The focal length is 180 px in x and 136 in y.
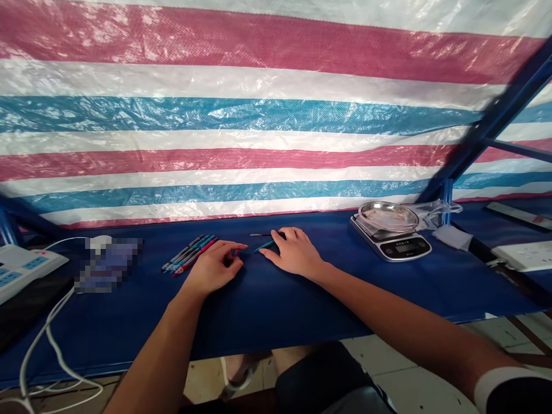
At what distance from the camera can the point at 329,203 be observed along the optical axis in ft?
1.88

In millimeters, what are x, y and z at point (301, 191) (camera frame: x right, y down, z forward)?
(80, -63, 552)

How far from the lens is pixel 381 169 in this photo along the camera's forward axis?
1.607 feet

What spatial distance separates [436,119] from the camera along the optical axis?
364 mm

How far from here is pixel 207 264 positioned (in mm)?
372

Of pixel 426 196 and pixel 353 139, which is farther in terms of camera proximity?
pixel 426 196

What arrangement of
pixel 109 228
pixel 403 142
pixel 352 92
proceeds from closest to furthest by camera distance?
1. pixel 352 92
2. pixel 403 142
3. pixel 109 228

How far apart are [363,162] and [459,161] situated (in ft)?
0.81

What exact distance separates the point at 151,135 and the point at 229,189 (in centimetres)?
23.4

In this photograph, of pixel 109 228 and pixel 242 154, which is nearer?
pixel 242 154

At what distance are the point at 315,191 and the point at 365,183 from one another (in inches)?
6.11

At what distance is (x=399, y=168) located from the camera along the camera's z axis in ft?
1.58

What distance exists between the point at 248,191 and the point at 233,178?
0.07 meters

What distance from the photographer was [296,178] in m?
0.53

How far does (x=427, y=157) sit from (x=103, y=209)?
93.1cm

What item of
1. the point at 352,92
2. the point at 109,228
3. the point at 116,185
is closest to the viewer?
the point at 352,92

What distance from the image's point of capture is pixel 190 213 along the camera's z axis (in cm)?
59.0

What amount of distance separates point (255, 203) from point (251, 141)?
23.9 centimetres

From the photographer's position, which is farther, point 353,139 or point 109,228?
point 109,228

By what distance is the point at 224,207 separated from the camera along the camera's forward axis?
1.913ft

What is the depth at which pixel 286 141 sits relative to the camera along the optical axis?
425 mm

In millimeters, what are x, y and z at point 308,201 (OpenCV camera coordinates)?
(106, -23, 575)

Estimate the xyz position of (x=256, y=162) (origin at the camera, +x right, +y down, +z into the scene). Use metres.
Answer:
(-0.051, -0.159, 0.490)
